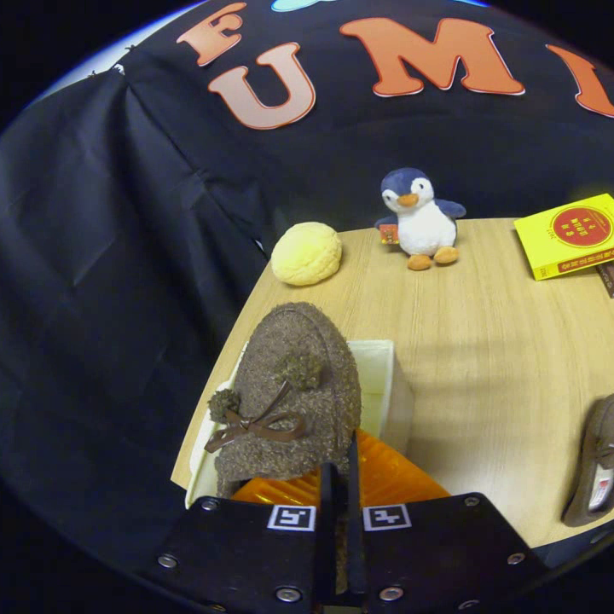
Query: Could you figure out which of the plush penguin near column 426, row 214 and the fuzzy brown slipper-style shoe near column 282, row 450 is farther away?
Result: The plush penguin, it's more distant.
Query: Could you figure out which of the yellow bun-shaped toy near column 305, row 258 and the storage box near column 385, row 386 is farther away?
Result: The yellow bun-shaped toy, it's more distant.
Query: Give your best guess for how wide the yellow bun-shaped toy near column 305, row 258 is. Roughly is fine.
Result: Best guess: 16 centimetres.
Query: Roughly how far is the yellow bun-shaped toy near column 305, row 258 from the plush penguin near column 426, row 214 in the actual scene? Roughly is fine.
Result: About 27 centimetres, straight-line.
